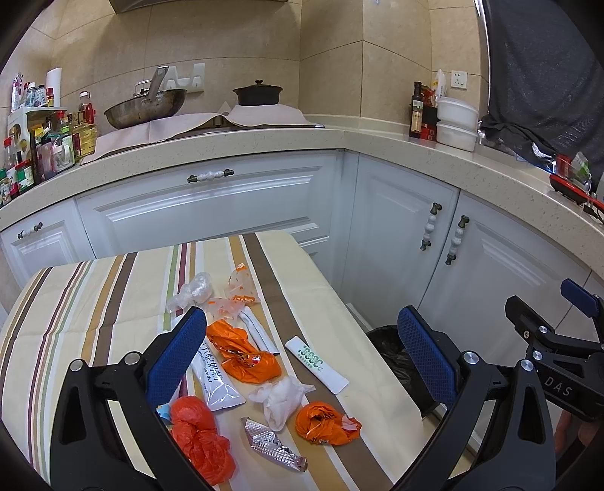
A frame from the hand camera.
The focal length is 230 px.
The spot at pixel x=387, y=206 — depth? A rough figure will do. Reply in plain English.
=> The spot at pixel x=387, y=206 lies at roughly 60 cm from the camera.
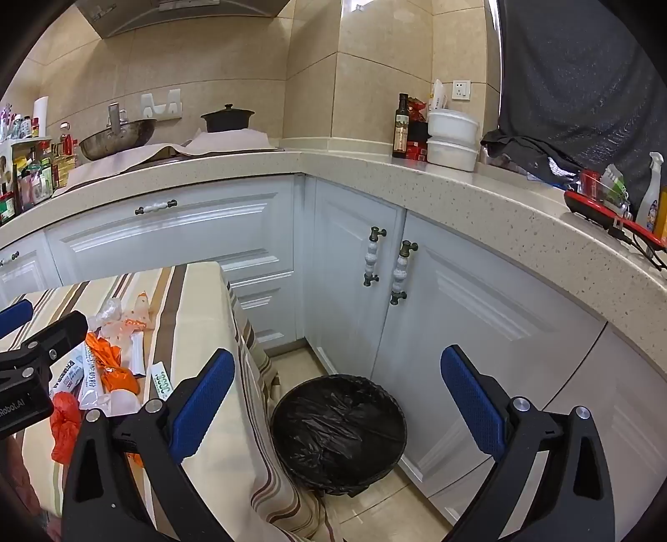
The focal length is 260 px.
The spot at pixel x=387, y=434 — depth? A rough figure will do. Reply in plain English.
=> The spot at pixel x=387, y=434 lies at roughly 45 cm from the camera.
